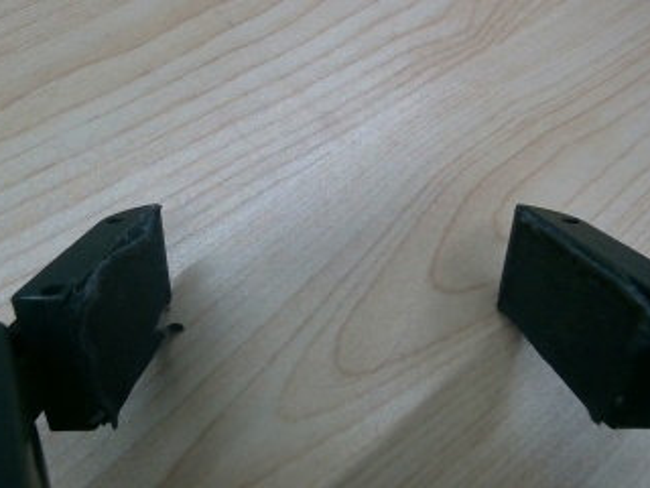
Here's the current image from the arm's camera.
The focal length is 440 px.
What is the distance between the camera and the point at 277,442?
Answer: approximately 88 mm
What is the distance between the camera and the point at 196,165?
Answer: approximately 114 mm
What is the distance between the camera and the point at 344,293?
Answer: approximately 102 mm
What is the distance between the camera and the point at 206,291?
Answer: approximately 100 mm
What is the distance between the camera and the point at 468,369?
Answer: approximately 96 mm
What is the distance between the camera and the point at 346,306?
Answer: approximately 101 mm
